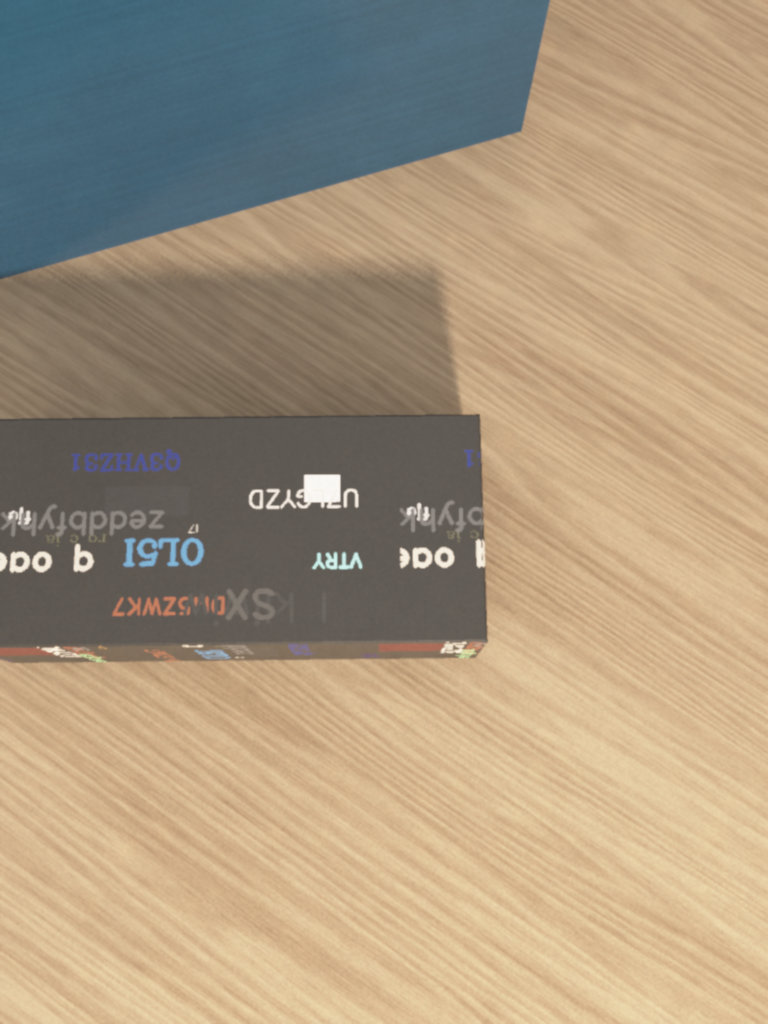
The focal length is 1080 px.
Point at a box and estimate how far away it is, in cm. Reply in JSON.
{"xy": [241, 538], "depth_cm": 35.8}
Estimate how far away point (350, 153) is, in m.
0.426
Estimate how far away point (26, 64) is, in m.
0.325
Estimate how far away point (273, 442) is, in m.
0.366
